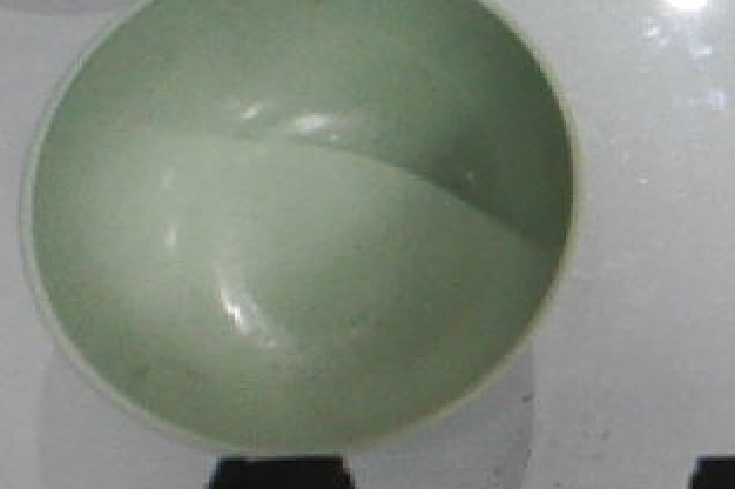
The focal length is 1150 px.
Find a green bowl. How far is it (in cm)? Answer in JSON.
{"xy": [301, 196], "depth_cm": 32.9}
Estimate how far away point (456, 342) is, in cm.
30.3
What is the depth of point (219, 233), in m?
0.320
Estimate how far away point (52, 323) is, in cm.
26.3
